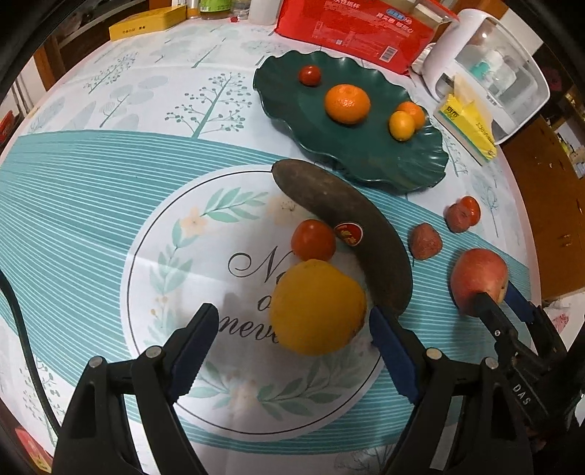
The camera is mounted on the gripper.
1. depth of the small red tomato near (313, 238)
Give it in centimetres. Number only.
13.8
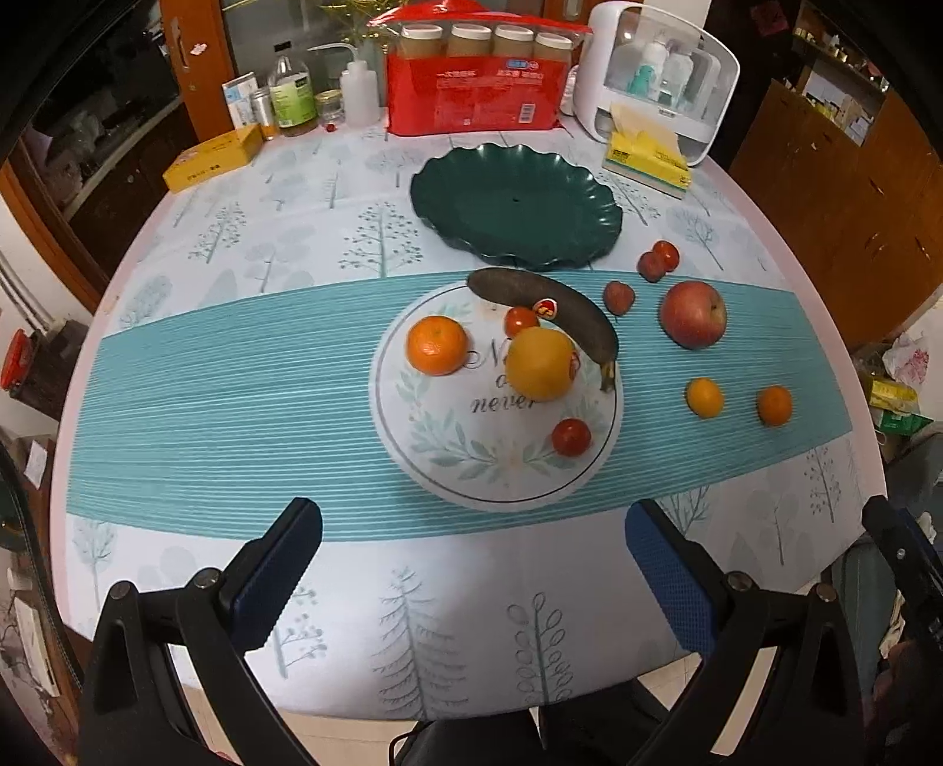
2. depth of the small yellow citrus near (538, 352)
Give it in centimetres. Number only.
24.0
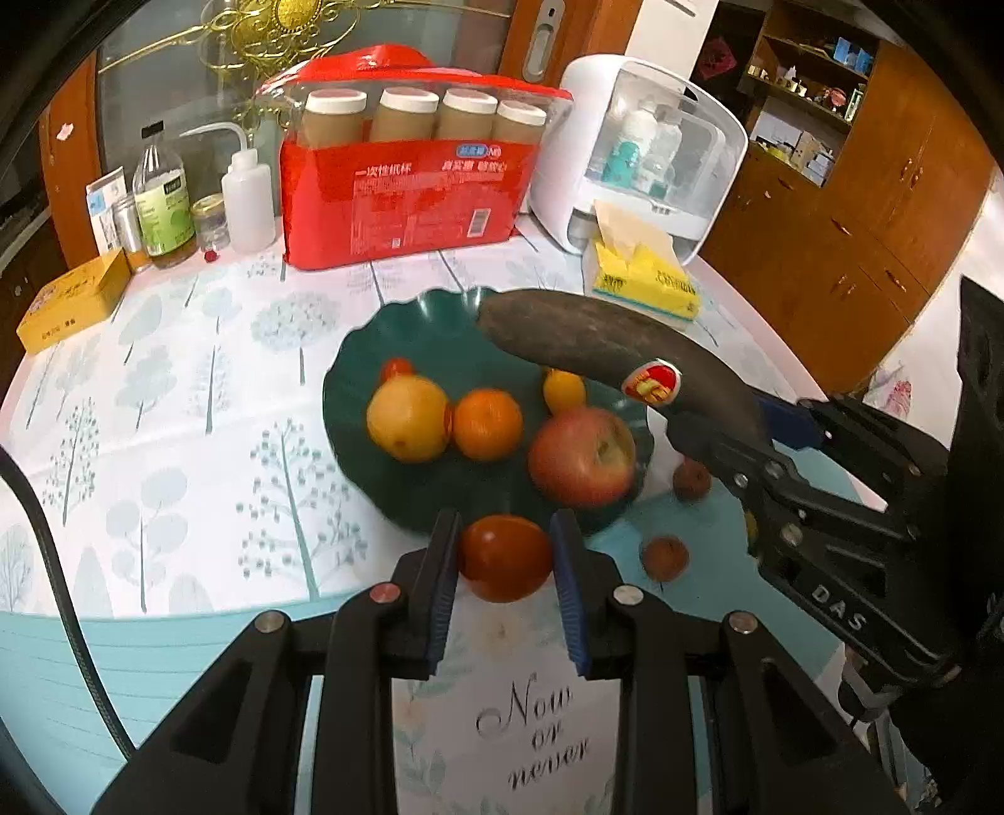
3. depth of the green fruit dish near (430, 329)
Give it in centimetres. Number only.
31.6
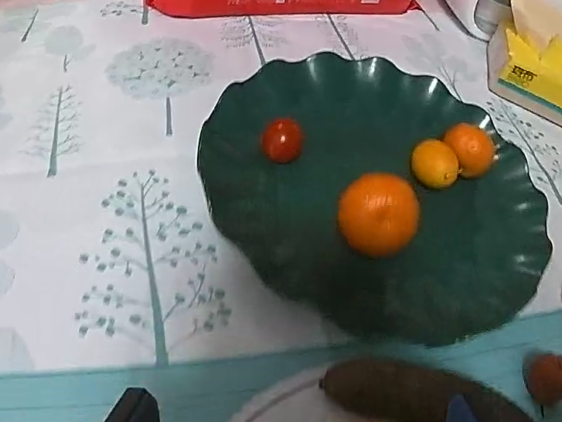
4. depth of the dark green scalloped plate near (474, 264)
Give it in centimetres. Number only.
28.9
